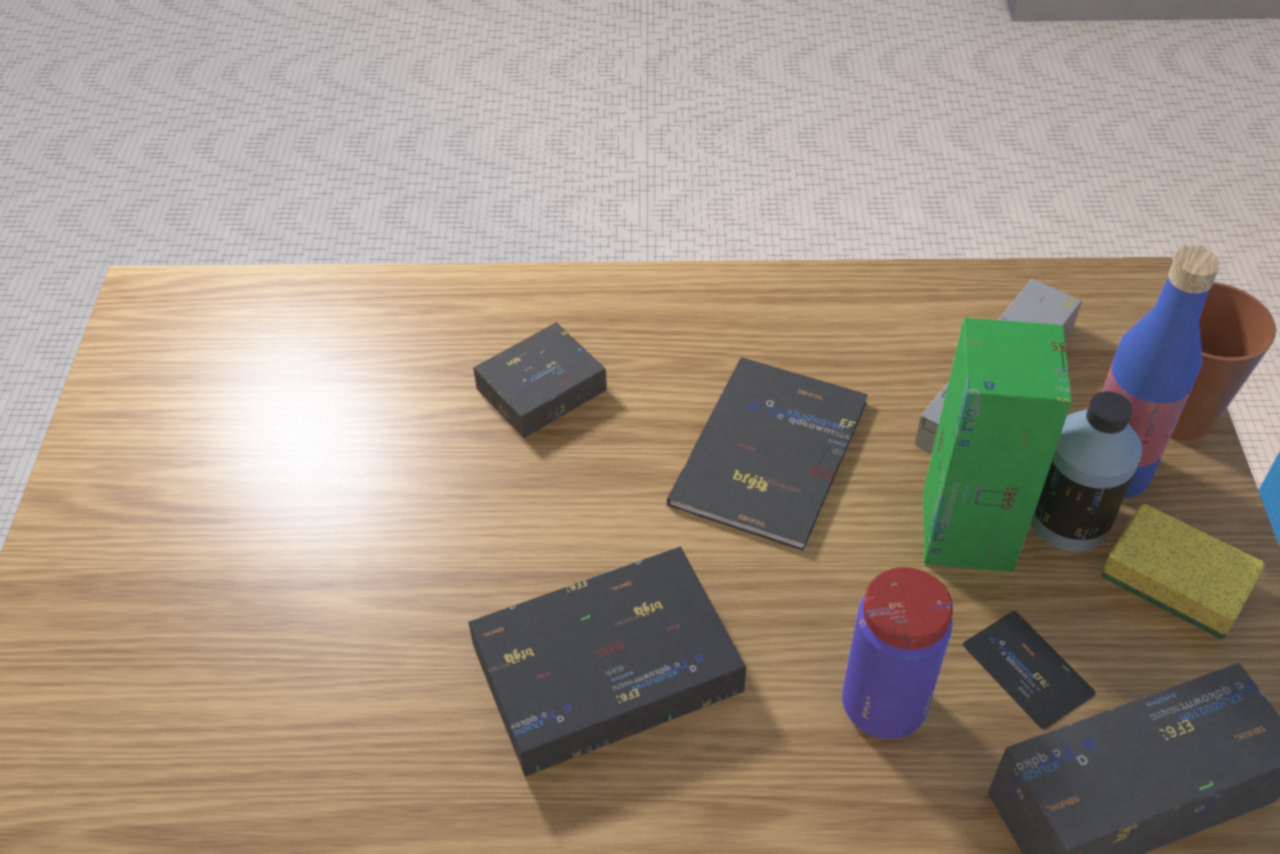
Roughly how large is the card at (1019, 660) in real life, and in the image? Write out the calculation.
Actual size ≈ 8.4 cm
Edges: (987, 627), (1070, 711)
Apparent size = sqrt((1070 - 987)^2 + (711 - 627)^2) = 118 px
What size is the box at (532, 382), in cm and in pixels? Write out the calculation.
Actual size ≈ 9.5 cm
Edges: (493, 405), (587, 351)
Apparent size = sqrt((587 - 493)^2 + (405 - 351)^2) = 108 px
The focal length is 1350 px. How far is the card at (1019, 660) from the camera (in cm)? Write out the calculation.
Depth = focal length * actual size / apparent size = 1350 * 8.4 / 118 = 96.1 cm
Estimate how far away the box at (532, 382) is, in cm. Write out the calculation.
Depth = focal length * actual size / apparent size = 1350 * 9.5 / 108 = 118.8 cm
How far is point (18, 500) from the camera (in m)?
2.17
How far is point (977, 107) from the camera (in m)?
2.81
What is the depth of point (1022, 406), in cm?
90.8
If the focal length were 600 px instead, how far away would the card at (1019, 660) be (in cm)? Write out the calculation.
Depth = focal length * actual size / apparent size = 600 * 8.4 / 118 = 42.7 cm
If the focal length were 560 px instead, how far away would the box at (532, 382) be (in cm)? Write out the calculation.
Depth = focal length * actual size / apparent size = 560 * 9.5 / 108 = 49.3 cm
